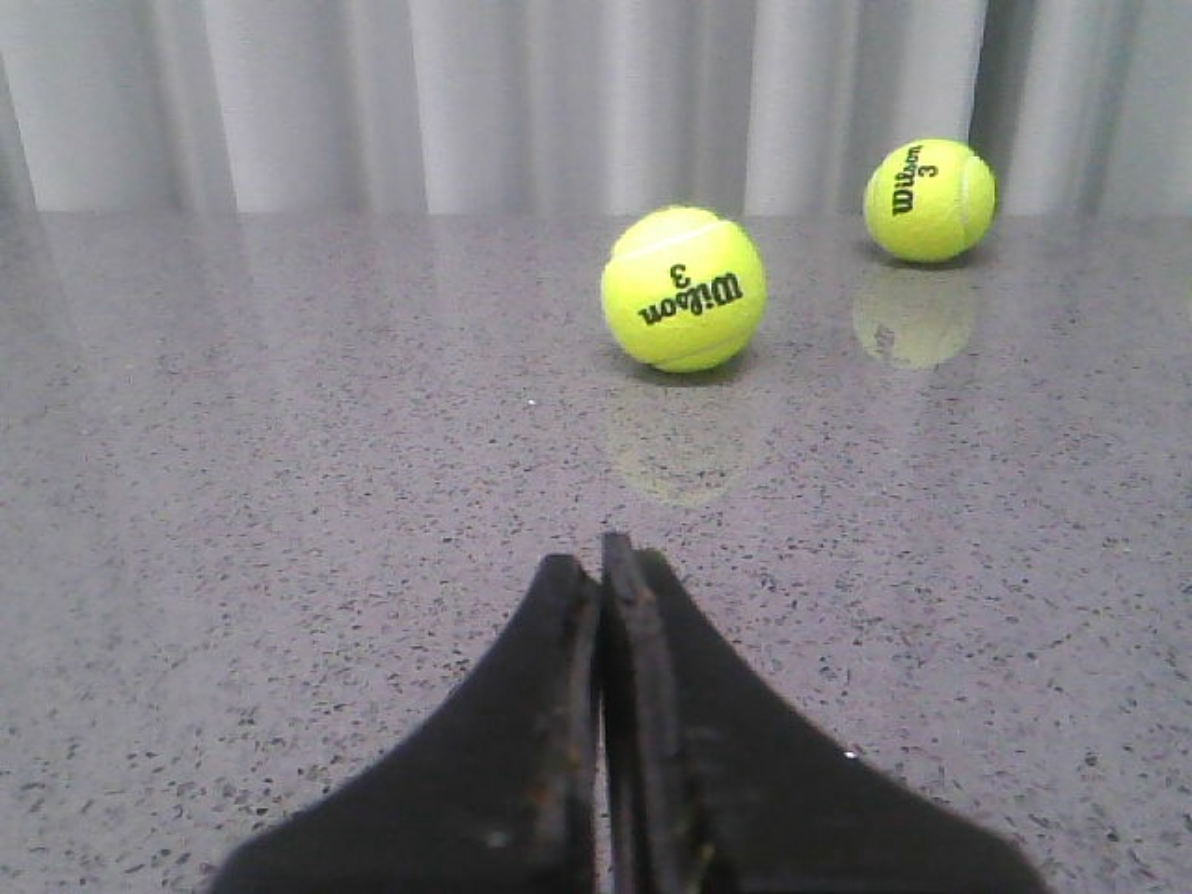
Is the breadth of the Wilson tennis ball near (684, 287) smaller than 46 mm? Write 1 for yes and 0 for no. 0
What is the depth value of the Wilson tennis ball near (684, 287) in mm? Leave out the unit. 352
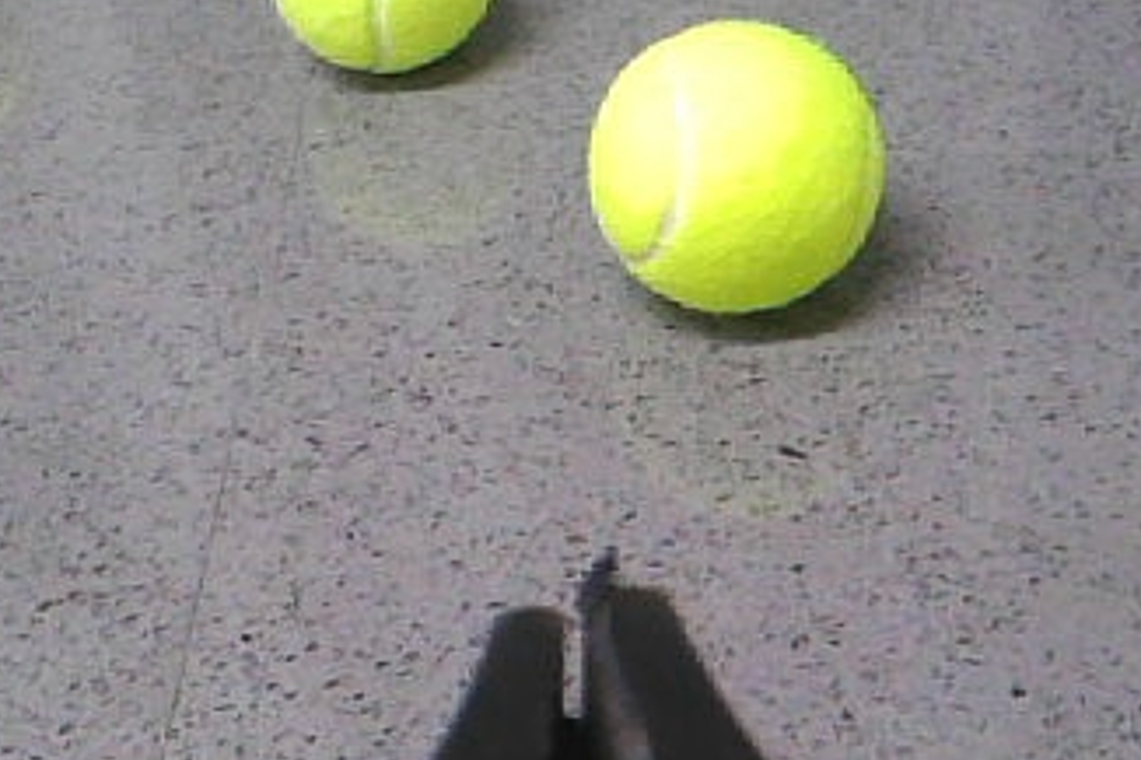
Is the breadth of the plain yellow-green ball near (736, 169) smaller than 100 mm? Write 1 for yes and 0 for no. 1
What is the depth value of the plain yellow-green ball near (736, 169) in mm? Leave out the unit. 367
